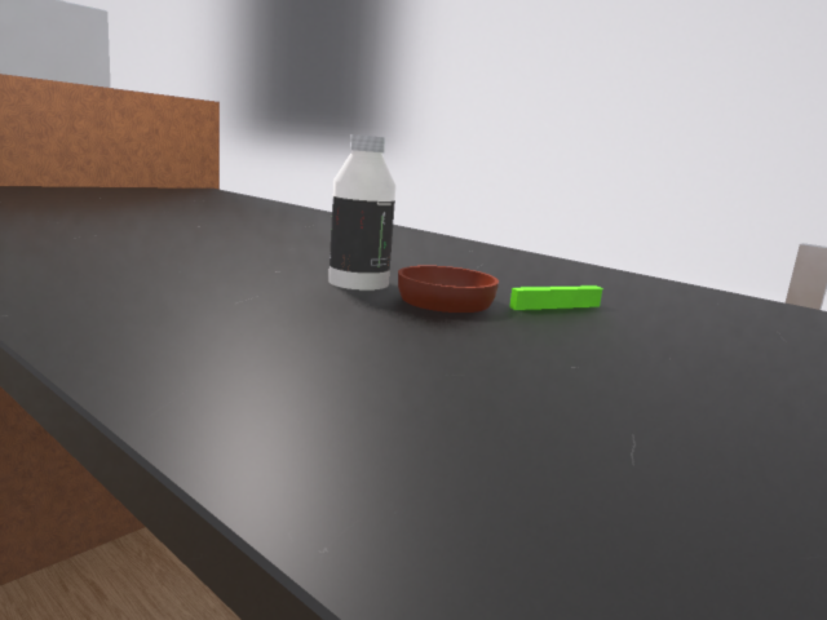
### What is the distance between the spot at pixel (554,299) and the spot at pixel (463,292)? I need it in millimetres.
98 millimeters.

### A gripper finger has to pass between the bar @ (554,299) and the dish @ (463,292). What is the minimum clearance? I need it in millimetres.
12 millimeters.

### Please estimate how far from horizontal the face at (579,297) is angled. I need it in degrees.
90°.

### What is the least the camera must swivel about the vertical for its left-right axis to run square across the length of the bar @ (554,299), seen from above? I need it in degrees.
64°.

